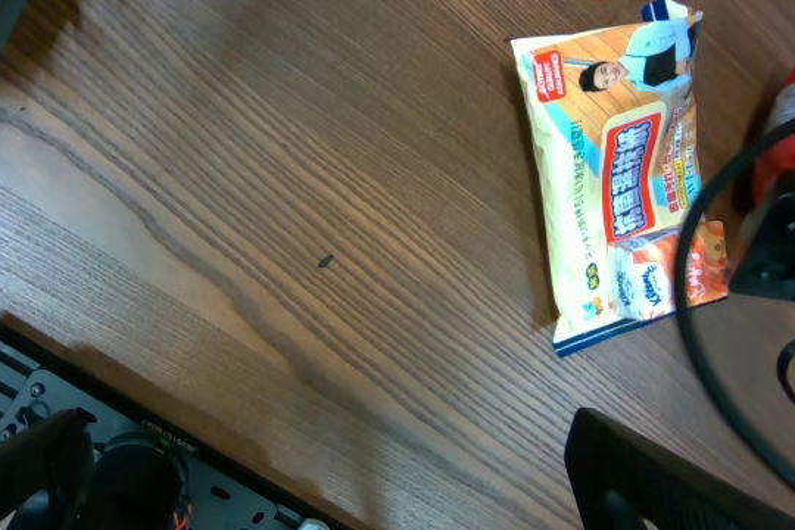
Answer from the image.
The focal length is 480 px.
The along-axis distance from the fingertips to the packet located at <604, 78> works out to 23.7 cm.
For the TCP to aim directly at the packet located at <604, 78>, the required in-plane correction is 16.7 cm right and 4.8 cm up.
